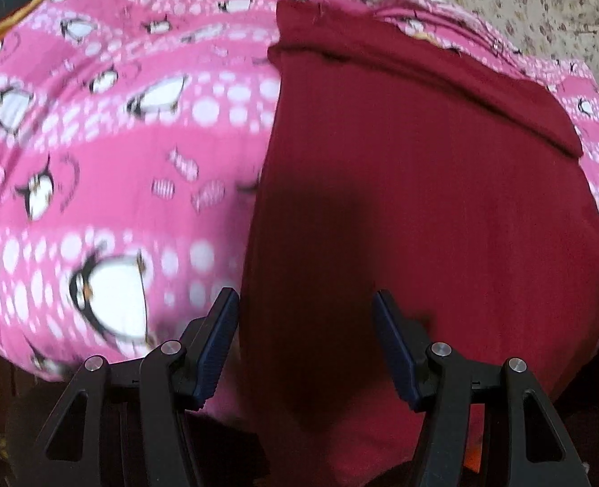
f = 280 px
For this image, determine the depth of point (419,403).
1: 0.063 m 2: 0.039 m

1

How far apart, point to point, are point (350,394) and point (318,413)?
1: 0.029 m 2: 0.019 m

2

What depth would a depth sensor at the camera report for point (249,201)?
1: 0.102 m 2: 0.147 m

2

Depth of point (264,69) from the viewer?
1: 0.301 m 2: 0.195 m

2

